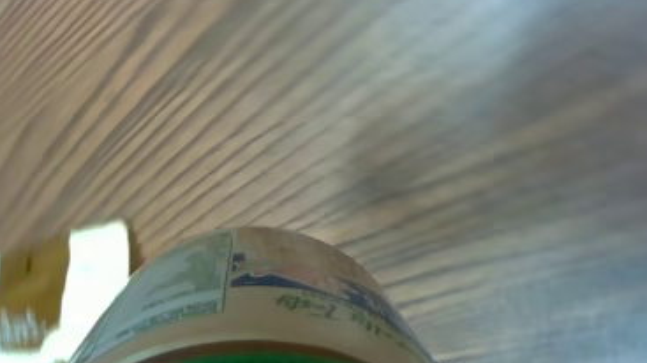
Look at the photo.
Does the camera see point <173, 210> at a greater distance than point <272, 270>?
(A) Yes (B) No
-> A
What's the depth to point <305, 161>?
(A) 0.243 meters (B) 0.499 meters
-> A
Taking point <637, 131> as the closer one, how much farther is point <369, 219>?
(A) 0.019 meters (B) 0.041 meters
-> B
